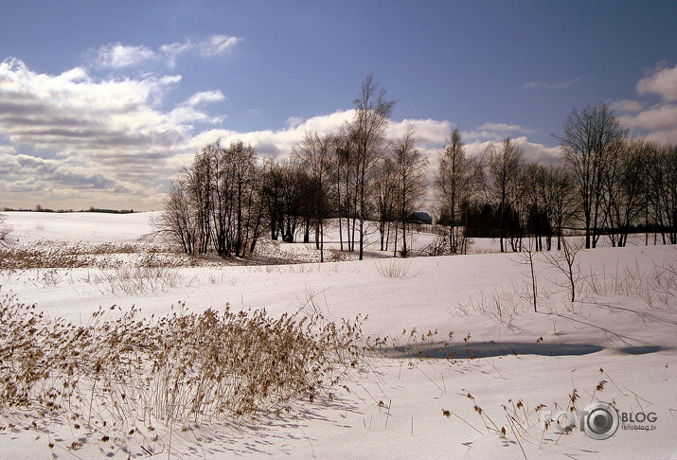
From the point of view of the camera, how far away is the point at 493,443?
3.32 meters

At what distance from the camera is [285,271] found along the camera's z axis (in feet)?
41.4

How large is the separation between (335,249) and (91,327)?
26.9m

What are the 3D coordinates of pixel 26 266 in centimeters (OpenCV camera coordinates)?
(-1467, 172, 1827)

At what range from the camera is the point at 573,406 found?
3670 mm

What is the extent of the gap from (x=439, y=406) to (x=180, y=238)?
1336 inches

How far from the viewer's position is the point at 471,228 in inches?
1817

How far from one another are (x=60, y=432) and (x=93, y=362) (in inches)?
80.0

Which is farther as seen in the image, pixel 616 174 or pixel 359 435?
pixel 616 174

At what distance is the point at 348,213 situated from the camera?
28375 mm

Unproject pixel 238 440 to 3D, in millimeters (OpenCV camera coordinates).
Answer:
(-933, 1959, 3607)

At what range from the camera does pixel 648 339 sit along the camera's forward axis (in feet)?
18.8

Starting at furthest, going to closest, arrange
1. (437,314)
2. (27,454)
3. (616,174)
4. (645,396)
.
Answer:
(616,174), (437,314), (645,396), (27,454)

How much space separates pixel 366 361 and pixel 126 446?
11.2 ft

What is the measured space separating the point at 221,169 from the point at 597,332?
1118 inches

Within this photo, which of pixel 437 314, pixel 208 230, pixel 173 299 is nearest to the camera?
pixel 437 314

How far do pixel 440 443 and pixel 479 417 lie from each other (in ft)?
2.33

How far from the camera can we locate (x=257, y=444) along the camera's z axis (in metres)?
3.54

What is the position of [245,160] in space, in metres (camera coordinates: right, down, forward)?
(-7.30, -5.48, 30.52)

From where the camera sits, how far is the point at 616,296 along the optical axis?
24.1 ft

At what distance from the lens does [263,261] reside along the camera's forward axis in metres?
28.6

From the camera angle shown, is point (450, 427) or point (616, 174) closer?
point (450, 427)

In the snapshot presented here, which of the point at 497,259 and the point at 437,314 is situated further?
the point at 497,259
